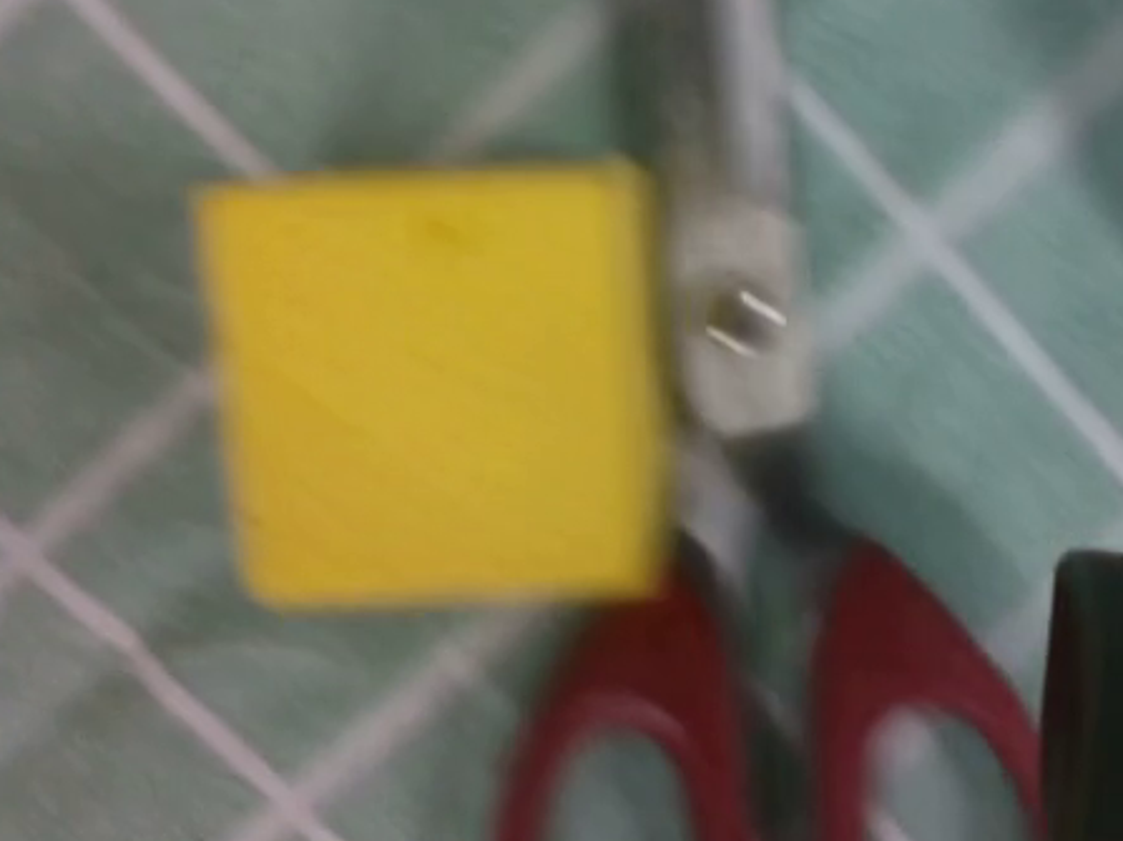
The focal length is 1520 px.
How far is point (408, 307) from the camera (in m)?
0.13
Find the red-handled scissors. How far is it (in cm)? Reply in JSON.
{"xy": [651, 671], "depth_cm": 16.1}
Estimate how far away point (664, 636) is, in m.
0.16
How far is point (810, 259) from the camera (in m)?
0.16
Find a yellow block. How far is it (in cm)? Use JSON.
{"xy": [445, 412], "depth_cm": 12.9}
